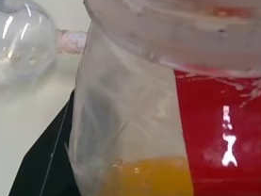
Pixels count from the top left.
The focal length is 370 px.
Query: Estimate the distance between the camera and pixel [30, 190].
a. 6.5 centimeters
b. 3.8 centimeters
Result: a.
Query: Tell me the distance from the viewpoint to pixel [170, 165].
a. 6.7 centimeters
b. 2.4 centimeters
c. 4.0 centimeters
Result: a.
Query: How far into the scene is pixel [50, 33], counting from the camera?
a. 52.5 centimeters
b. 8.7 centimeters
c. 28.8 centimeters
d. 15.8 centimeters
Result: c.
